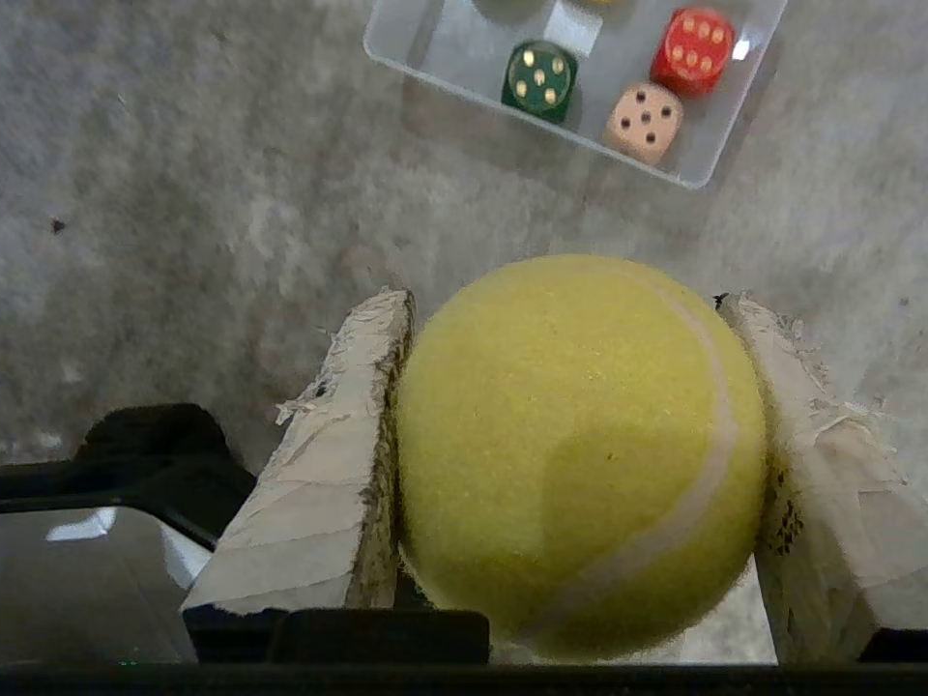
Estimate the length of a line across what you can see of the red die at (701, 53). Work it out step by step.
Actual span ≈ 4.9 cm
Opposite edges: (663, 39), (726, 63)
Apparent span = √((726 − 663)² + (63 − 39)²) = 67 px
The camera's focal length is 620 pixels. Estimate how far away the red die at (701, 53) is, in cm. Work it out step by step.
Distance = focal length × actual span / apparent span = 620 × 4.9 / 67 = 45.3 cm
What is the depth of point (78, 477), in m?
0.343
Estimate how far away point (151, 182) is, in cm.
53.4
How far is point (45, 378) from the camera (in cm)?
57.1
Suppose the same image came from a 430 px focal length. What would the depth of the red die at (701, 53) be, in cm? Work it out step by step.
Distance = focal length × actual span / apparent span = 430 × 4.9 / 67 = 31.4 cm
